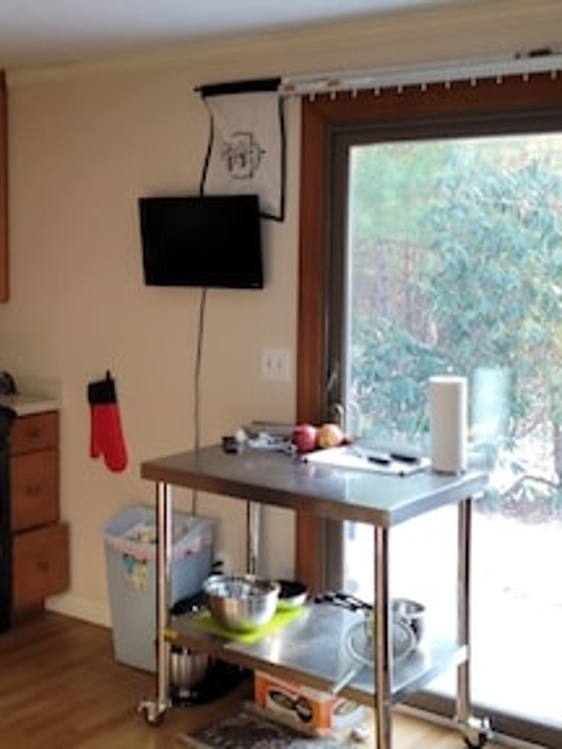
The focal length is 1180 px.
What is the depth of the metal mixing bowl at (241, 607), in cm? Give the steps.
Edges: (205, 601), (279, 601)
Actual size ~ 21.2 cm
Apparent size = 279 - 205 = 74 px
Distance from the camera = focal length * actual size / apparent size = 1180 * 21.2 / 74 = 338.1 cm
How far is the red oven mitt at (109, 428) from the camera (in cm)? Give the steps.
Edges: (104, 373), (119, 473)
Actual size ~ 35.1 cm
Apparent size = sqrt((119 - 104)**2 + (473 - 373)**2) = 101 px
Distance from the camera = focal length * actual size / apparent size = 1180 * 35.1 / 101 = 410.1 cm
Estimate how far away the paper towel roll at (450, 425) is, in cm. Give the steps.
Edges: (448, 375), (448, 475)
Actual size ~ 27.3 cm
Apparent size = 475 - 375 = 100 px
Distance from the camera = focal length * actual size / apparent size = 1180 * 27.3 / 100 = 322.1 cm
